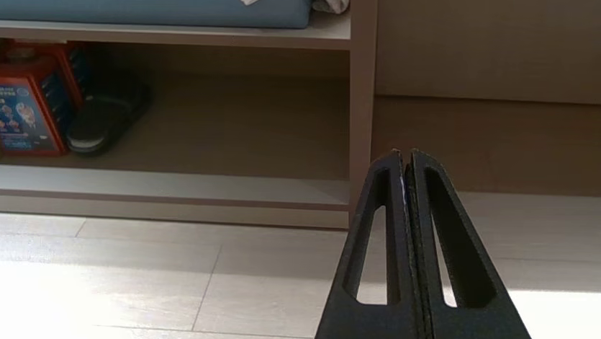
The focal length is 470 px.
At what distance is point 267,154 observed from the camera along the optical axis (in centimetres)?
107.0

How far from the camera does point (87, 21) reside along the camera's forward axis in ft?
2.58

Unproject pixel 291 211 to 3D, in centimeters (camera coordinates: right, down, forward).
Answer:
(-1.5, 8.5, 96.1)

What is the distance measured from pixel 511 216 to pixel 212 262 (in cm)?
63.3

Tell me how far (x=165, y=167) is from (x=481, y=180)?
712 millimetres

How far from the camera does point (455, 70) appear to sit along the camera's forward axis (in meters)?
1.25

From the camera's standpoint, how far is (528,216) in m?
0.97

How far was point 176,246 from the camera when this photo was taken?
0.99 meters

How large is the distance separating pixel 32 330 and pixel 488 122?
110.9cm

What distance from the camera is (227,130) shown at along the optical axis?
1.15 m

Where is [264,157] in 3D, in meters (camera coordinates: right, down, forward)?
(-0.075, -0.026, 1.062)

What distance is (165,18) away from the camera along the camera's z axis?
2.503ft

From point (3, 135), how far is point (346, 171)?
2.403ft

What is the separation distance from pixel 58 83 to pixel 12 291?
0.43 meters

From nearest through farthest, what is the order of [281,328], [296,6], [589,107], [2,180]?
[296,6] < [281,328] < [2,180] < [589,107]

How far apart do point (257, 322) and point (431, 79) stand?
0.81 metres

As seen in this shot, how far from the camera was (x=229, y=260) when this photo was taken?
95.2 centimetres

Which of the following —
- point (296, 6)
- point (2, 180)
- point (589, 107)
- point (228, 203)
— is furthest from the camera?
point (589, 107)

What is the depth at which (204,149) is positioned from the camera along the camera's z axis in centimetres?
109.9

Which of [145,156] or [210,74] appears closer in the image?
[145,156]

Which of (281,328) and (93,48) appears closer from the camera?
(281,328)

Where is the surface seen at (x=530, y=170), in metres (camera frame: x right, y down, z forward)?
(0.553, 0.001, 1.070)

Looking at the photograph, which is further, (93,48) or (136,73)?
(136,73)
